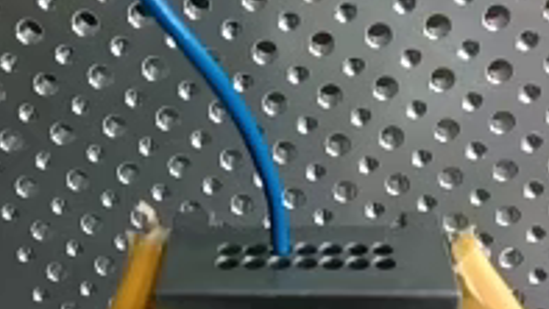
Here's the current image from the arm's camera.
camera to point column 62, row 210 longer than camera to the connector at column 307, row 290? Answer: Yes
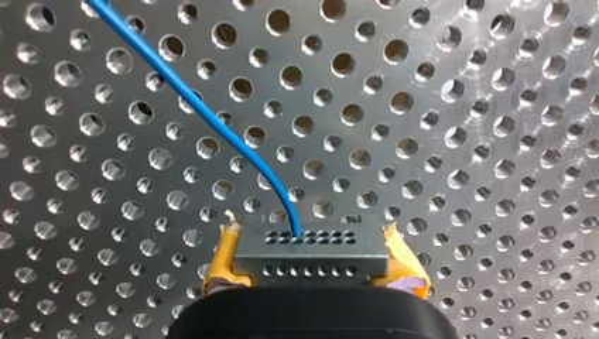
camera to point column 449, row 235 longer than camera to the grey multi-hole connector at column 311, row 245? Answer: Yes
